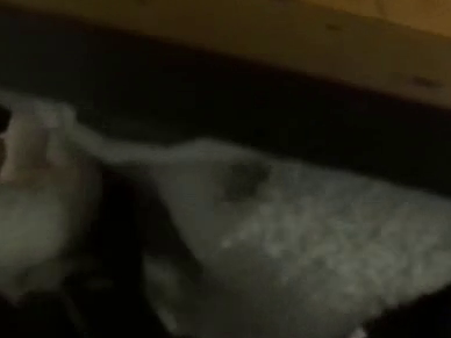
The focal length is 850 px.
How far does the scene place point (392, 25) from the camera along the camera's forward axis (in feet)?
0.737

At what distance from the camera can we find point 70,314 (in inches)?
4.74

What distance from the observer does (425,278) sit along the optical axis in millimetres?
136

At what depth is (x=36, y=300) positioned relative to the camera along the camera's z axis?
128 millimetres

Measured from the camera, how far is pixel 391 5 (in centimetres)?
23.1

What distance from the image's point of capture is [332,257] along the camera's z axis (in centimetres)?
14.3

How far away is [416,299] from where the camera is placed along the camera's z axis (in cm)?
13.9
